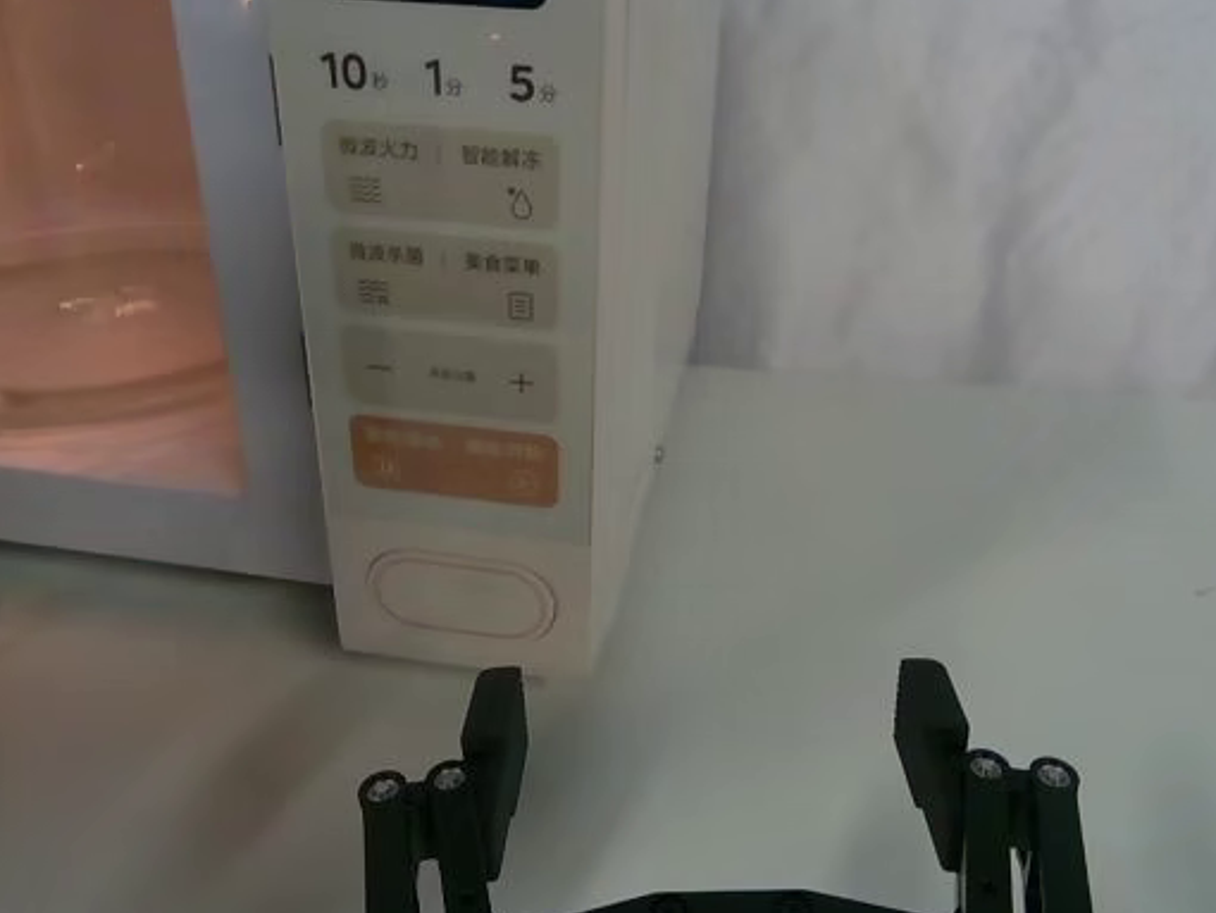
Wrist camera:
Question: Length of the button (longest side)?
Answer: about 58 millimeters

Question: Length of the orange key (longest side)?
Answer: about 58 millimeters

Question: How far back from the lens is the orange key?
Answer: about 258 millimeters

